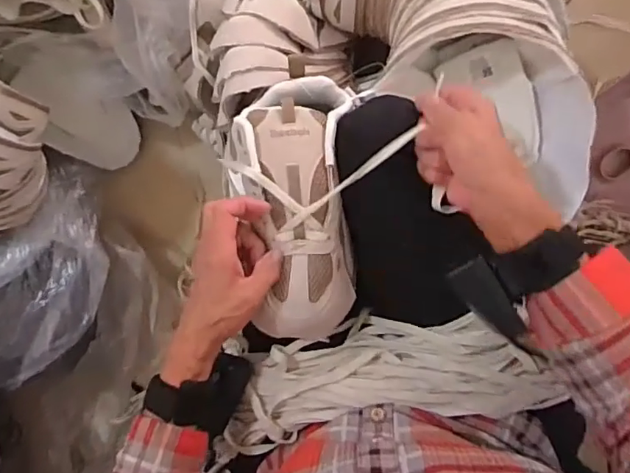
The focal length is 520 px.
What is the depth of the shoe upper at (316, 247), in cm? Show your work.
Endpoints: (291, 78), (291, 338)
True span ≈ 24.4 cm
Span in pixels = 338 − 78 = 260 px
Distance = focal length × true span ÷ span in pixels = 520 × 24.4 ÷ 260 = 48.8 cm
